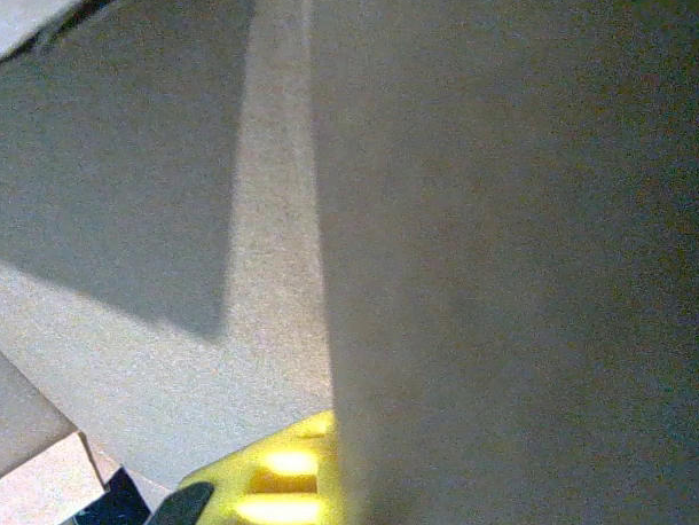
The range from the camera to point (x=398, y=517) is 0.056 meters.
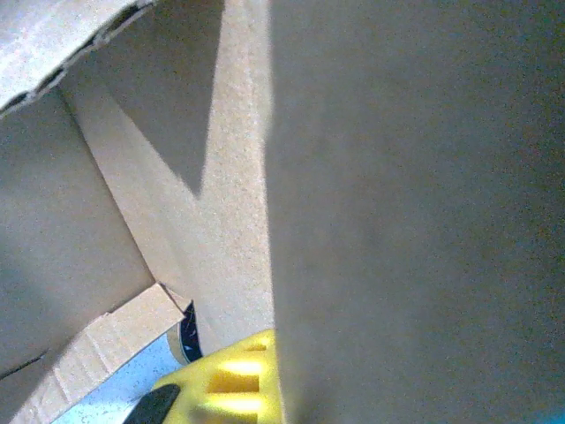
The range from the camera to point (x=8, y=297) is 0.275 meters.
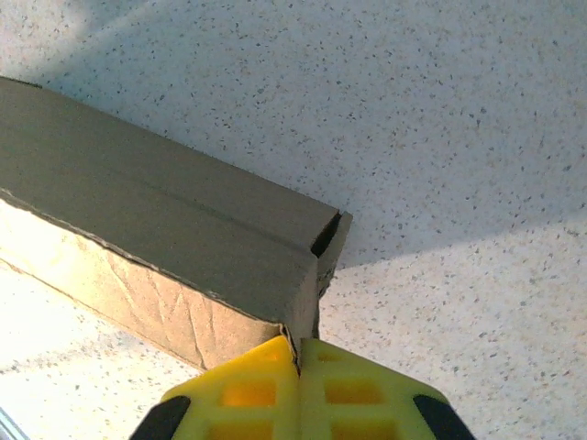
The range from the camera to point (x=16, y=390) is 0.310 meters.
